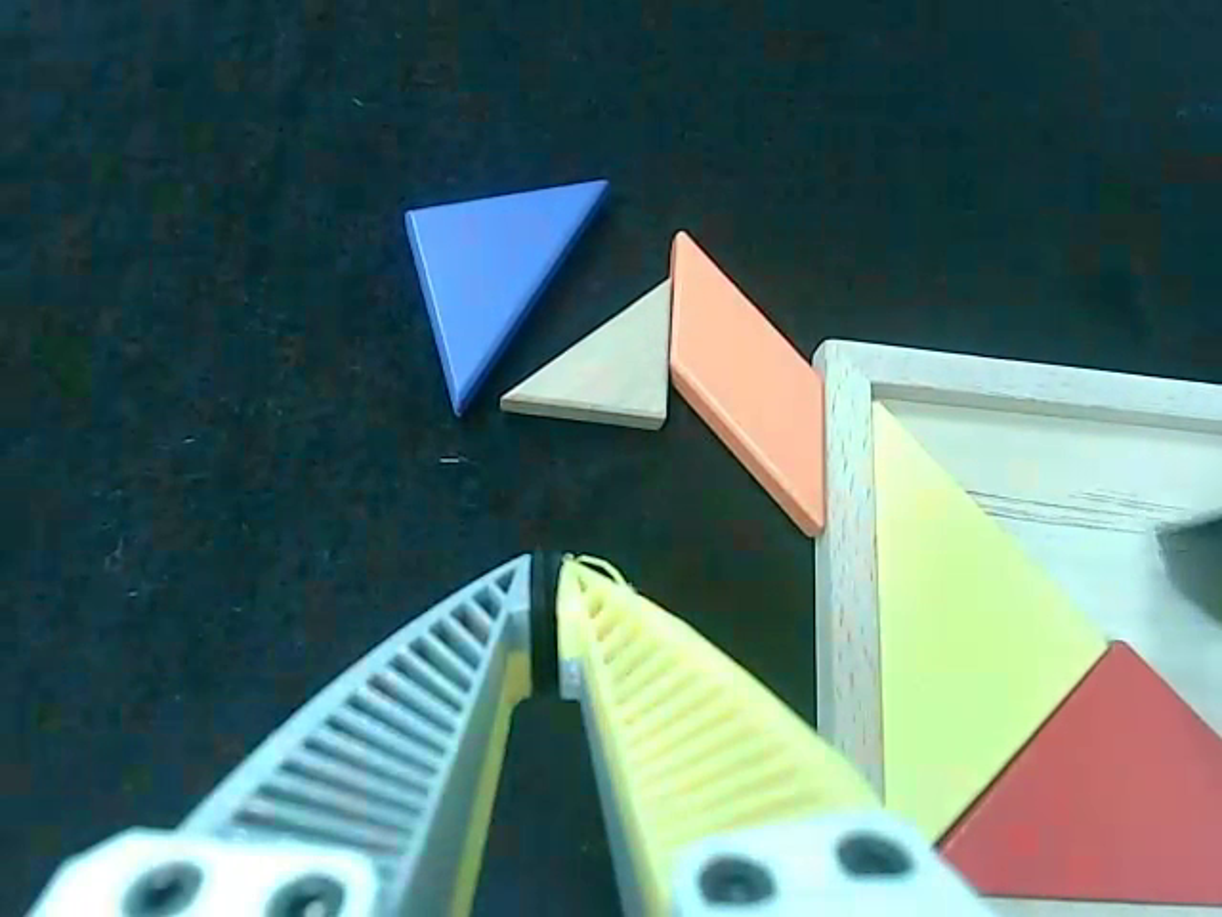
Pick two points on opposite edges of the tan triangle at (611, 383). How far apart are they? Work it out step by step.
Physical span ≈ 2.3 cm
Edge pixels: (581, 341), (643, 428)
Apparent span = √((643 - 581)² + (428 - 341)²) = 107 px
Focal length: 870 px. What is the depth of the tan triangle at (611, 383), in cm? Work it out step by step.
Depth = focal length × physical span / apparent span = 870 × 2.3 / 107 = 18.7 cm
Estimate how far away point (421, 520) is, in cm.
17.6
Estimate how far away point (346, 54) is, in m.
0.211
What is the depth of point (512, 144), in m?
0.209
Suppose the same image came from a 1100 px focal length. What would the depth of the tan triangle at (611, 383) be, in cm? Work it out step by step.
Depth = focal length × physical span / apparent span = 1100 × 2.3 / 107 = 23.6 cm
